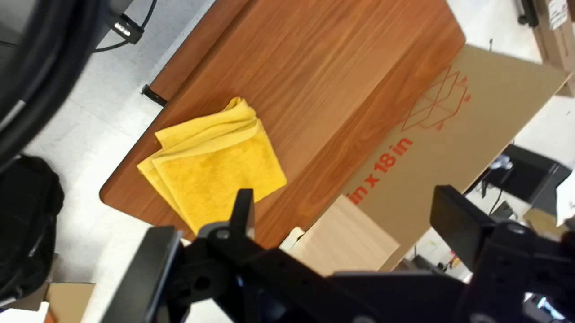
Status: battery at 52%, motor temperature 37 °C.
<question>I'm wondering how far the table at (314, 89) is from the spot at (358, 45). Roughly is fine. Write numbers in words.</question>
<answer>Ninety-seven millimetres.</answer>
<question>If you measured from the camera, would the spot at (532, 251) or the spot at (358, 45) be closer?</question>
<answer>The spot at (532, 251).</answer>
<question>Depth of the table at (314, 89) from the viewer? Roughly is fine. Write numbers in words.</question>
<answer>Five hundred nine millimetres.</answer>
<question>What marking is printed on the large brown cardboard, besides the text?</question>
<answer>It has a red line drawing of a box.</answer>
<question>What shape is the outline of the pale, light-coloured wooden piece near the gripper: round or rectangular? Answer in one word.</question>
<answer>Rectangular</answer>
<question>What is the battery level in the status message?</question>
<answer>52%</answer>
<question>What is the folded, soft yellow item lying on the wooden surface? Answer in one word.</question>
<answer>Cloth</answer>
